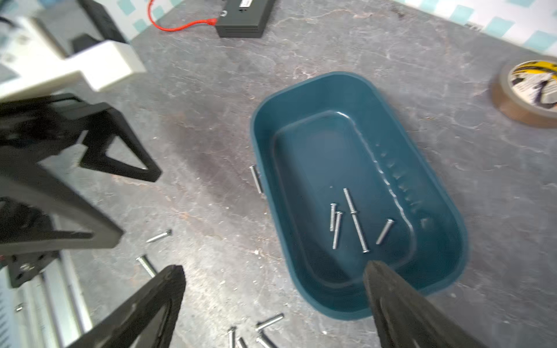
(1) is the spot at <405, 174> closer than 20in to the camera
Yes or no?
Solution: yes
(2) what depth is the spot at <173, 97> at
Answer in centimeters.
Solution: around 39.0cm
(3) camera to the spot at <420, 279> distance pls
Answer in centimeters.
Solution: around 18.4cm
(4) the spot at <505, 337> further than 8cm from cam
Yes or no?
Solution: yes
